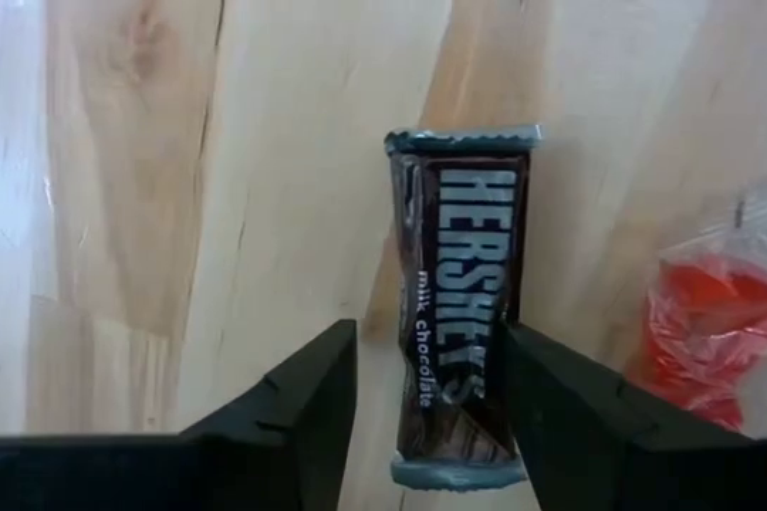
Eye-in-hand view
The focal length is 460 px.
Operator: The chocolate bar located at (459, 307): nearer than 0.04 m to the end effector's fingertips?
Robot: yes
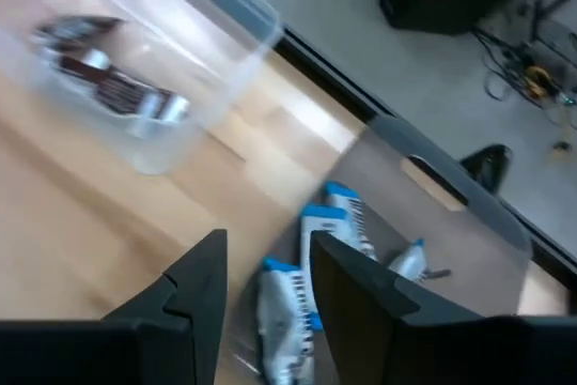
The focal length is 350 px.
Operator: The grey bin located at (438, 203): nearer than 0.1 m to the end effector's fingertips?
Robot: no
